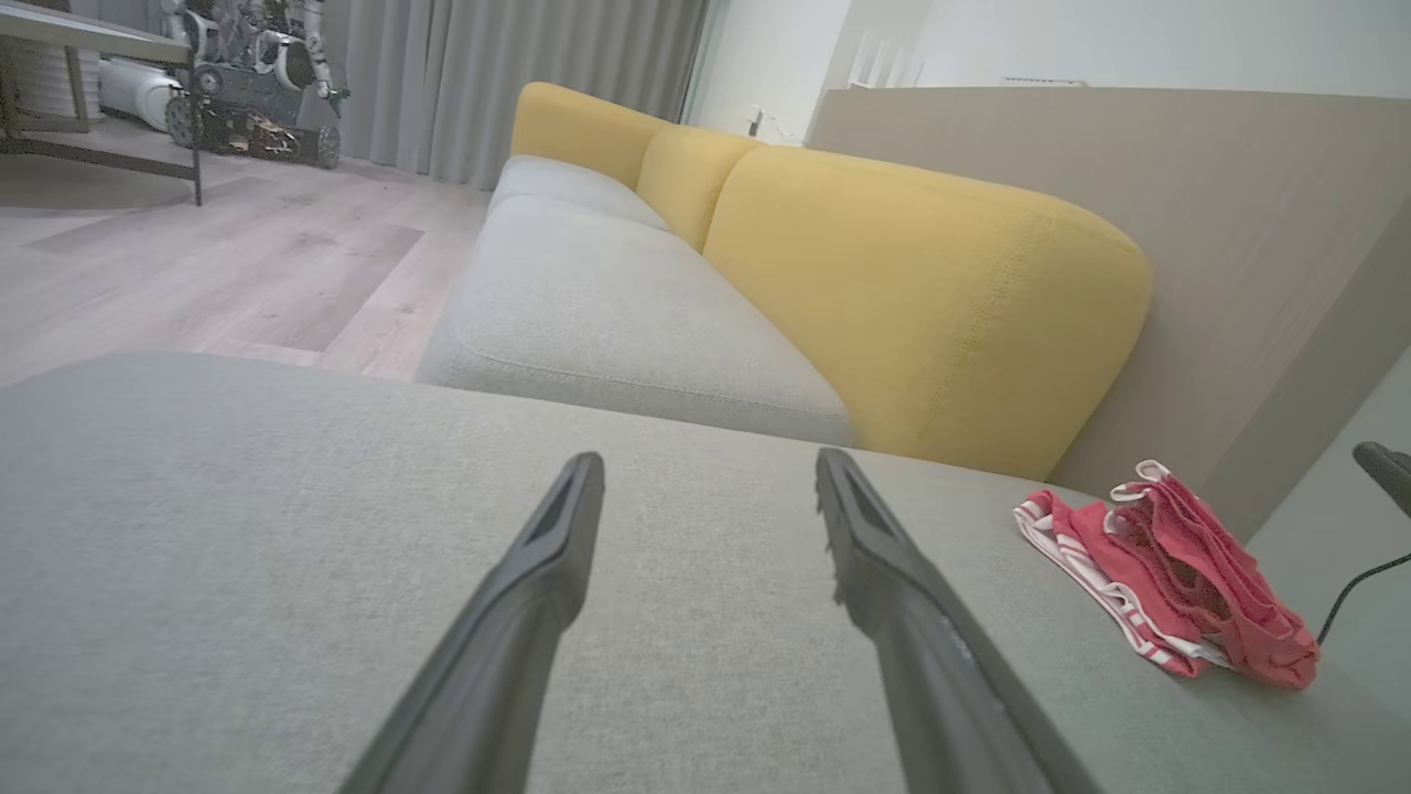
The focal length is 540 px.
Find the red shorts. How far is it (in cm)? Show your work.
Location: (1178, 573)
Edges: (1124, 633), (1227, 532)
Apparent size = √((1227 − 1124)² + (633 − 532)²) = 144 px
Actual size ≈ 9.7 cm
Distance from the camera = focal length × actual size ÷ apparent size = 540 × 9.7 ÷ 144 = 36.4 cm
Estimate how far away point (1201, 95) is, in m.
0.722
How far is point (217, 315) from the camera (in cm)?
110.4
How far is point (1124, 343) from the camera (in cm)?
72.6
